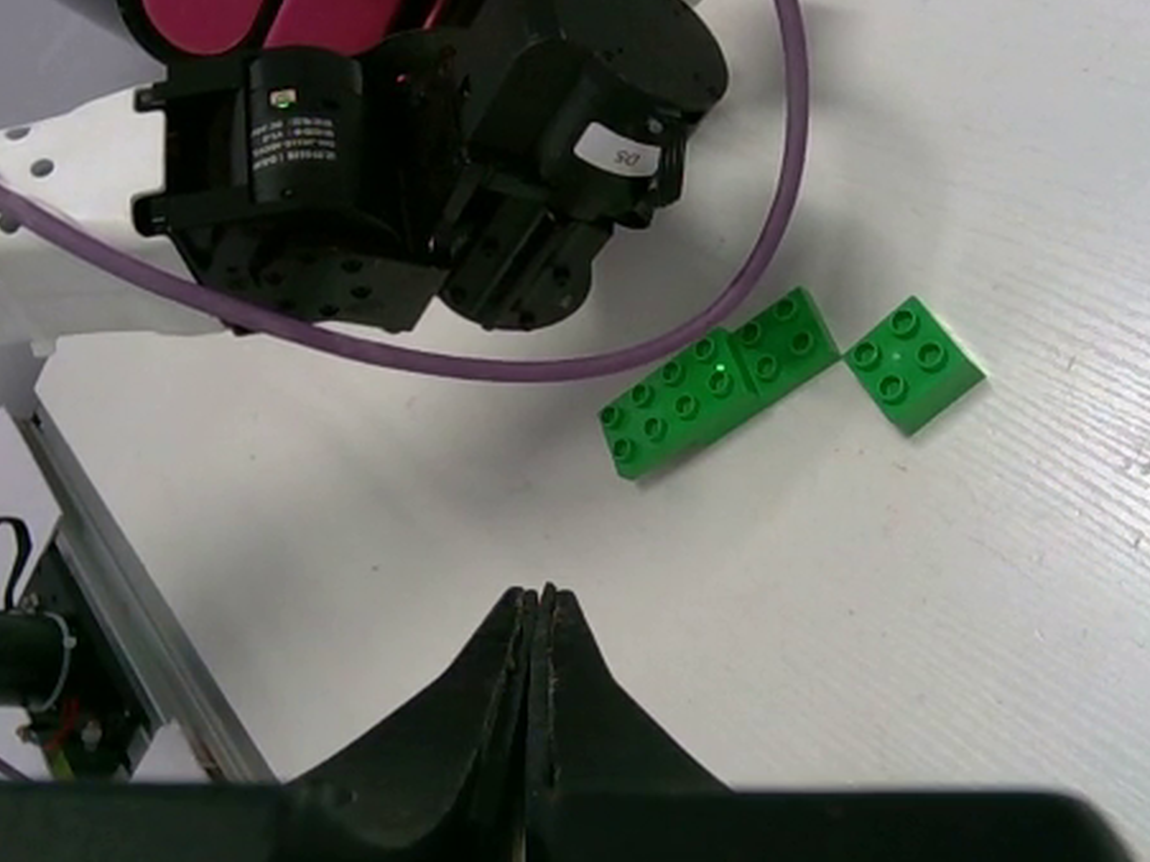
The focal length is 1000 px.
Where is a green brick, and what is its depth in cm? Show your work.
Position in the image: (784, 345)
Opposite edges: (747, 369), (821, 323)
Apparent size = √((821 - 747)² + (369 - 323)²) = 87 px
Physical size ≈ 3.1 cm
Depth = focal length × physical size / apparent size = 1000 × 3.1 / 87 = 35.6 cm
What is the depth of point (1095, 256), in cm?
31.7
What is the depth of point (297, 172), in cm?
27.8
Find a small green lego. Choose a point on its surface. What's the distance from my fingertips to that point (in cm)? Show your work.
Where the fingertips would meet: at (542, 611), depth ≈ 14.9 cm
Small green lego: at (909, 363), depth ≈ 32.9 cm
Ahead = object depth - fingertip depth = 32.9 - 14.9 = 18.0 cm
Right of the fingertips ≈ 11.3 cm
Down from the fingertips ≈ -6.2 cm
Total distance = √(ahead² + right² + down²) = √(18.0² + 11.3² + (-6.2)²) = 22.1 cm
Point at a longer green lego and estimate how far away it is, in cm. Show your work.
Position in the image: (717, 383)
Opposite edges: (612, 452), (820, 317)
Apparent size = √((820 - 612)² + (452 - 317)²) = 248 px
Physical size ≈ 9.5 cm
Depth = focal length × physical size / apparent size = 1000 × 9.5 / 248 = 38.3 cm
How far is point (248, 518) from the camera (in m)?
0.59
